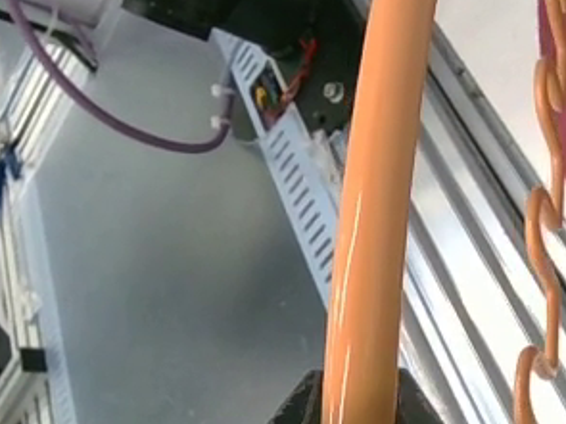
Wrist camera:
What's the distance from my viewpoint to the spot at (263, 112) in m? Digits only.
0.556

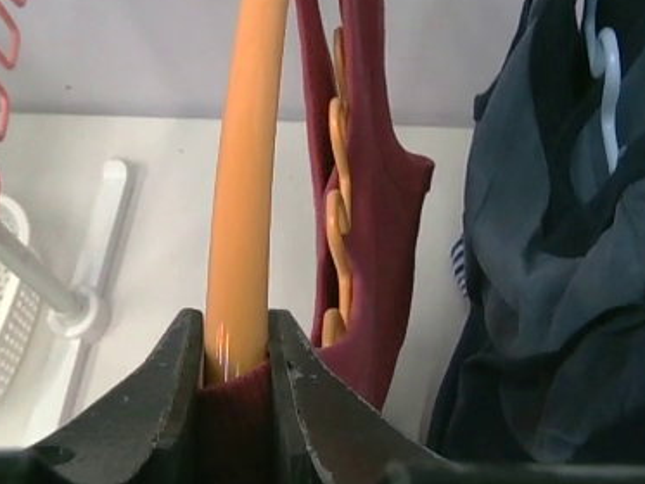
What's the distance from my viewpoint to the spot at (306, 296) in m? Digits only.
0.656

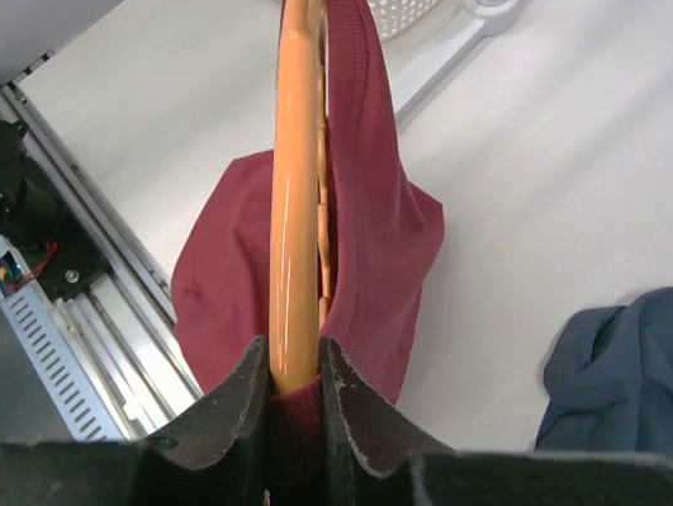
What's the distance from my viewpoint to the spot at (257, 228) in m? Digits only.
0.461

